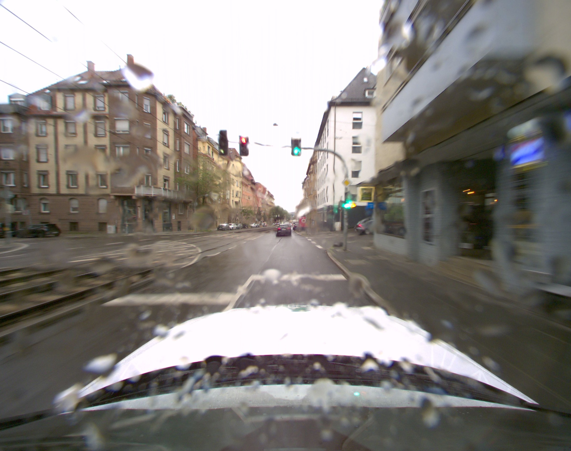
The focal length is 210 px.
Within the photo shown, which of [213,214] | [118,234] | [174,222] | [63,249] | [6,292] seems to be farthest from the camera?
[213,214]

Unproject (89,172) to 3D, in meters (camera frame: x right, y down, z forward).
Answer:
(-25.60, -6.55, 27.30)

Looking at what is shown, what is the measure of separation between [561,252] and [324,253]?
7977 mm

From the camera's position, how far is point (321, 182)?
37080 millimetres

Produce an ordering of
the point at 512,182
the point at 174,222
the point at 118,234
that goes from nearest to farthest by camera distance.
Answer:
the point at 512,182
the point at 118,234
the point at 174,222

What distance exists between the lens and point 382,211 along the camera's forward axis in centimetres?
1131

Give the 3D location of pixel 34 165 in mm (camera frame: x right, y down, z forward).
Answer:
(-32794, -7435, 27468)

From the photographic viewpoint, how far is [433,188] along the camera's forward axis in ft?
21.8

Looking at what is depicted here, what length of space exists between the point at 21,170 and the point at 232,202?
4124 centimetres

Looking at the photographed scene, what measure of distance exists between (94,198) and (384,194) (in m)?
34.3

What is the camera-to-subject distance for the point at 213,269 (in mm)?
7288

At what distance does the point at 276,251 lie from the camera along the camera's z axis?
11680 millimetres

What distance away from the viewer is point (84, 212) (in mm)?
27541

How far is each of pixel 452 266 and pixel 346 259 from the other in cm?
343

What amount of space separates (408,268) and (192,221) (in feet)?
126

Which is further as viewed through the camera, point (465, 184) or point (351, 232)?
point (351, 232)

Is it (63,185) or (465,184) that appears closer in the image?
(465,184)

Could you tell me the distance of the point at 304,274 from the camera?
6433 millimetres

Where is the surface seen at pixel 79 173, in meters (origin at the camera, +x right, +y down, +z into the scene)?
(-26.88, -6.46, 27.35)

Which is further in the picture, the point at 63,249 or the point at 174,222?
the point at 174,222

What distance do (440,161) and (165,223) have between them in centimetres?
3302

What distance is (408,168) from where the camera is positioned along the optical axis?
7.47m

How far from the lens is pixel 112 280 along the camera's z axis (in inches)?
253
